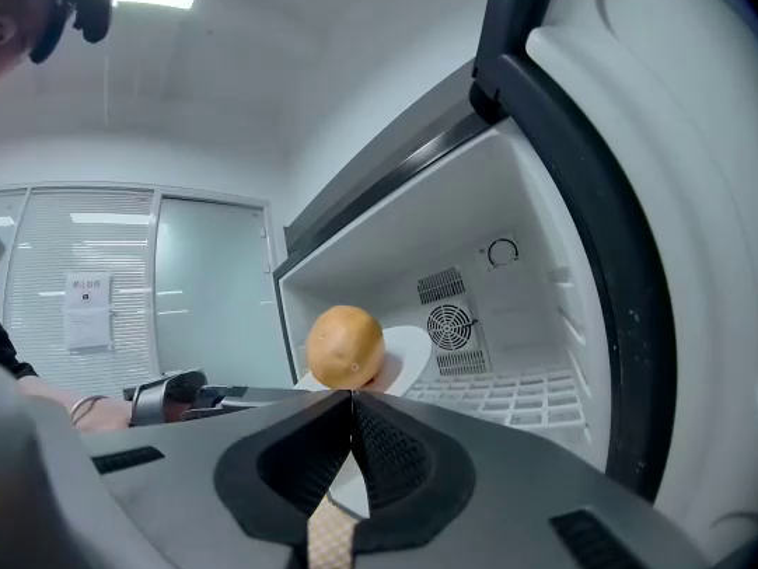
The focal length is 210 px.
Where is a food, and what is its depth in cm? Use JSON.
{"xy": [345, 342], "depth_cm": 15.3}
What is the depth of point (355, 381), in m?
0.154
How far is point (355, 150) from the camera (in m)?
1.272
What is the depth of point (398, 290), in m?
0.444
